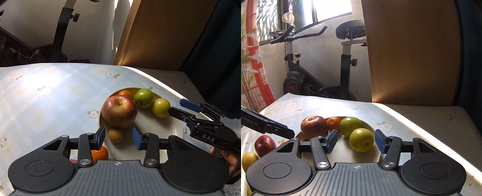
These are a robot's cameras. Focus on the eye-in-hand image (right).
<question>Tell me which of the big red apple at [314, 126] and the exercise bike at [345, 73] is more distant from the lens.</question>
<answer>The exercise bike is farther.</answer>
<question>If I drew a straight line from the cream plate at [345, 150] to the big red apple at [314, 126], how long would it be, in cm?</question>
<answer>Around 8 cm, point to point.</answer>
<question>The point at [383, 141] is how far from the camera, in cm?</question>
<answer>10 cm from the camera.</answer>
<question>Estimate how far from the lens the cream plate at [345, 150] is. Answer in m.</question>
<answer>0.21 m from the camera.</answer>
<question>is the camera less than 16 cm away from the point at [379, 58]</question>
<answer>No</answer>
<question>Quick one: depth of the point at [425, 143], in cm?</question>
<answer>Somewhere near 8 cm.</answer>
